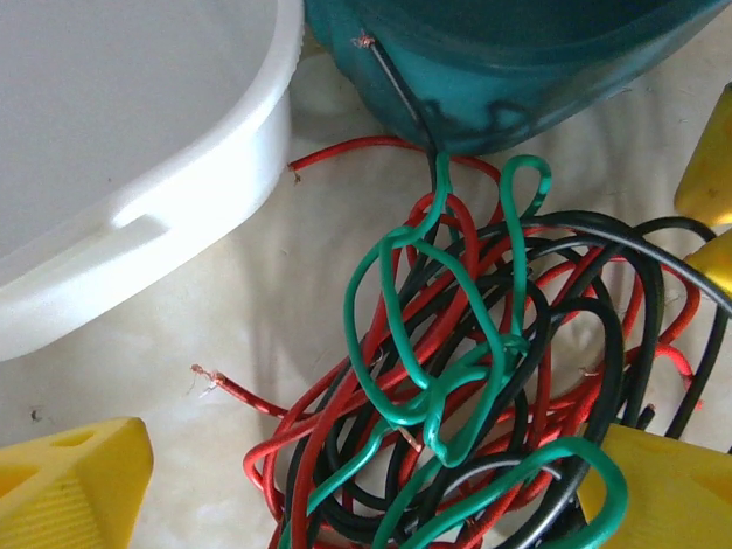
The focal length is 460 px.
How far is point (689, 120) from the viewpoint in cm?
17.5

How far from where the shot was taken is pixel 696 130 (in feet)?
0.571

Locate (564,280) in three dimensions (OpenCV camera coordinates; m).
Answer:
(0.066, 0.002, 0.153)

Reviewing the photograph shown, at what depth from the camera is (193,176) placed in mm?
95

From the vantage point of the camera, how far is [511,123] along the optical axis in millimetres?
144

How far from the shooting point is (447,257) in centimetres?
12.2

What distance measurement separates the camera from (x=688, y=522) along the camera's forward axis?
64 mm

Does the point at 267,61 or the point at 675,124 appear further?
the point at 675,124

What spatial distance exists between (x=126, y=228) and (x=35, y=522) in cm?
6.0

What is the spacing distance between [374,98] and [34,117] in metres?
0.127

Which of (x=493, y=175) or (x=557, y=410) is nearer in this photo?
(x=557, y=410)

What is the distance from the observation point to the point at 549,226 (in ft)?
0.434

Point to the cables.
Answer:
[459, 379]

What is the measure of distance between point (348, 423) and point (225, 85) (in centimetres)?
13.1

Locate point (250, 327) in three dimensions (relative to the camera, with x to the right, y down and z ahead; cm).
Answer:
(-3.8, 1.8, 15.1)

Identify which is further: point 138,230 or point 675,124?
point 675,124

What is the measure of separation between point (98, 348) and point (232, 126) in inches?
3.80

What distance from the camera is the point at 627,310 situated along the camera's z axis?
6.01 inches
